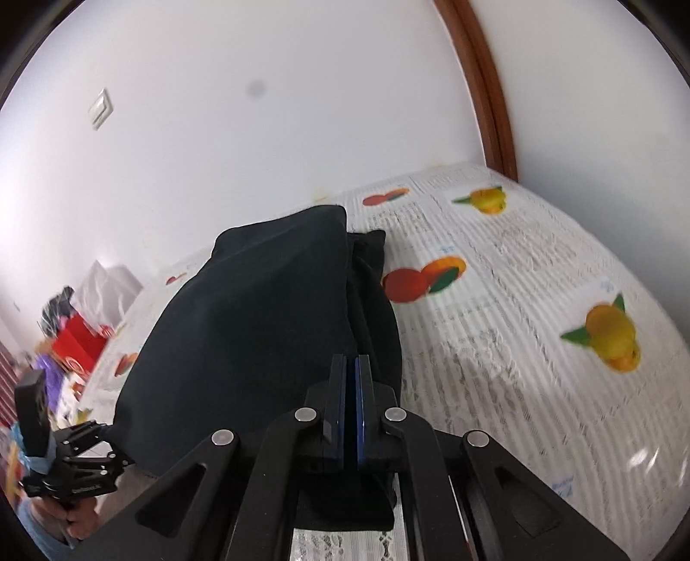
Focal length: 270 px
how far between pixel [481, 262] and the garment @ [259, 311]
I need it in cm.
20
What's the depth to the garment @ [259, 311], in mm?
165
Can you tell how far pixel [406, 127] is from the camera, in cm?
44
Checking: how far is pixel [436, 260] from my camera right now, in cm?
26
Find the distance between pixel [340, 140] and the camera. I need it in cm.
46
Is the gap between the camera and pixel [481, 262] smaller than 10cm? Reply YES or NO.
NO
